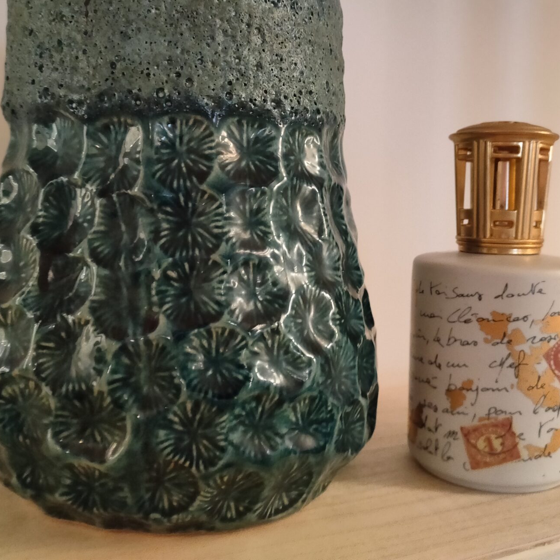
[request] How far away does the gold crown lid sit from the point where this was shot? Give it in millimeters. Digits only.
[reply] 353
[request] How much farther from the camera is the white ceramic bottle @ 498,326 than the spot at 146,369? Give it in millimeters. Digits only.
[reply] 58
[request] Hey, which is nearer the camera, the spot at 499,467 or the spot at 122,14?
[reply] spot at 122,14
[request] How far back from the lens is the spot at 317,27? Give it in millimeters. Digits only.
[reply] 309
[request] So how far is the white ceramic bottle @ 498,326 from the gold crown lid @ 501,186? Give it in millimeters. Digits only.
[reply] 56
